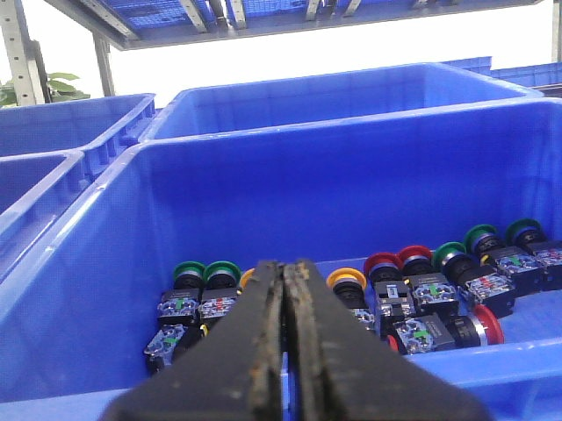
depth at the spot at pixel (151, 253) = 40.2cm
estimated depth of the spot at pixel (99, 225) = 30.2cm
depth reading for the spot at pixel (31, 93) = 121.1cm
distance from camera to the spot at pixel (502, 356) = 16.0cm
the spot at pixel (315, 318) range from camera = 8.2cm
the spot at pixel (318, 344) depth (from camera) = 7.3cm
